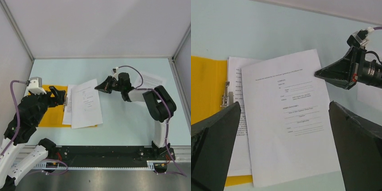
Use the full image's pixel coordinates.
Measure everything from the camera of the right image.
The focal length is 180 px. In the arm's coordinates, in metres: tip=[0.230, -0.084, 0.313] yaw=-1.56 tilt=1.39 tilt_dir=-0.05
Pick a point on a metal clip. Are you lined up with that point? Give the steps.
Metal clip: at (226, 95)
Going straight down, the gripper lands at: (244, 152)
Error right in the image ~ -0.060 m
Error up in the image ~ 0.135 m
Image right, in the arm's axes = (cos(yaw), sin(yaw)) = (cos(-1.56), sin(-1.56)) = (0.011, -1.000)
Image up, in the arm's axes = (-sin(yaw), cos(yaw)) = (1.000, 0.011)
Move = error right * image right + error up * image up = -0.060 * (0.011, -1.000) + 0.135 * (1.000, 0.011) = (0.134, 0.061) m
Target = tip + move = (0.230, -0.084) + (0.134, 0.061) = (0.364, -0.023) m
Length of the move = sqrt(0.134**2 + 0.061**2) = 0.147 m
Lined up (within 0.02 m)? 0.147 >= 0.02, so no
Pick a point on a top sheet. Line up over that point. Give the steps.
Top sheet: at (291, 115)
Going straight down, the gripper lands at: (244, 152)
Error right in the image ~ 0.100 m
Error up in the image ~ 0.084 m
Image right, in the arm's axes = (cos(yaw), sin(yaw)) = (cos(-1.56), sin(-1.56)) = (0.011, -1.000)
Image up, in the arm's axes = (-sin(yaw), cos(yaw)) = (1.000, 0.011)
Move = error right * image right + error up * image up = 0.100 * (0.011, -1.000) + 0.084 * (1.000, 0.011) = (0.085, -0.099) m
Target = tip + move = (0.230, -0.084) + (0.085, -0.099) = (0.315, -0.183) m
Length of the move = sqrt(0.085**2 + (-0.099)**2) = 0.130 m
Lined up already (within 0.02 m)? 0.130 >= 0.02, so no
